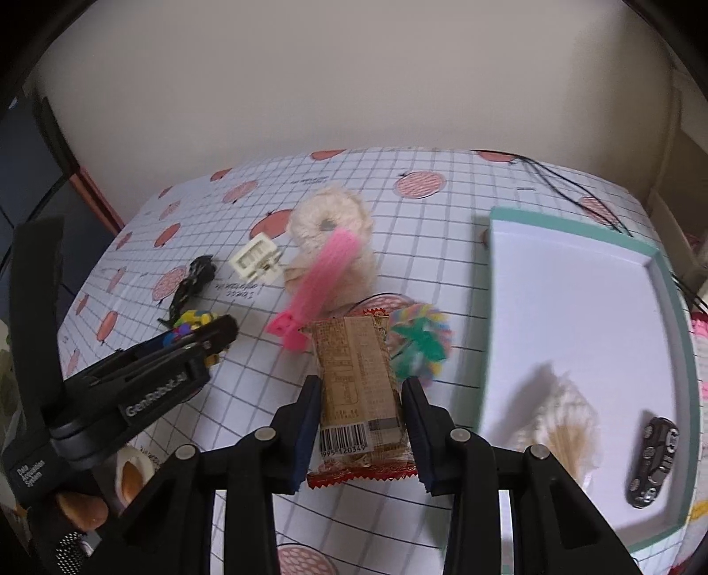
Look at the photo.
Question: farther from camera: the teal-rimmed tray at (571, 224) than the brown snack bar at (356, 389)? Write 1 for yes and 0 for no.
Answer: 1

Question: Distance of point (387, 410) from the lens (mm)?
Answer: It's about 110 mm away.

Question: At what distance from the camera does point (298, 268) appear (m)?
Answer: Depth: 0.233 m.

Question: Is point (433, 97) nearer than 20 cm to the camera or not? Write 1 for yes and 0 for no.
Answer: 0

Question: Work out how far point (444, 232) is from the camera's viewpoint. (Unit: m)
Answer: About 0.267 m from the camera.

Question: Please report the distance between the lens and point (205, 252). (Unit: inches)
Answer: Somewhere near 13.8 in.

